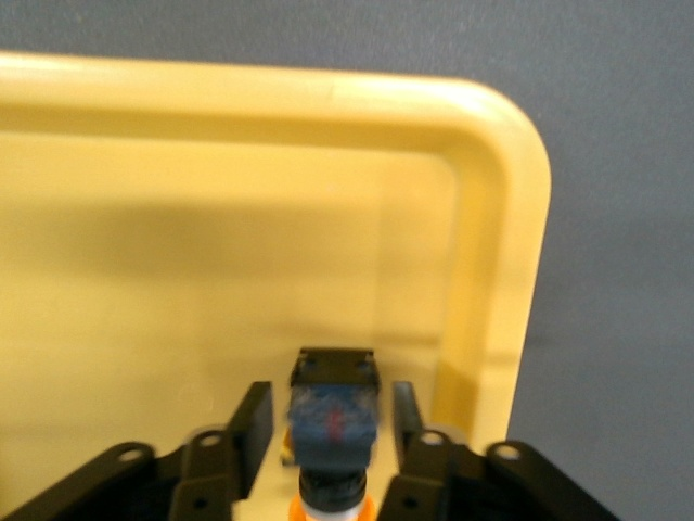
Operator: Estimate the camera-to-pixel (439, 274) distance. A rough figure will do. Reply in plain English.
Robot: About 0.18 metres.
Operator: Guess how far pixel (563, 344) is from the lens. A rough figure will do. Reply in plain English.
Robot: 0.19 metres.
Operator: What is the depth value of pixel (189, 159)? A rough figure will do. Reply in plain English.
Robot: Pixel (189, 159) sits about 0.16 metres away.
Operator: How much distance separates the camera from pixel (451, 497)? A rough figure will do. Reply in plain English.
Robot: About 0.10 metres from the camera.
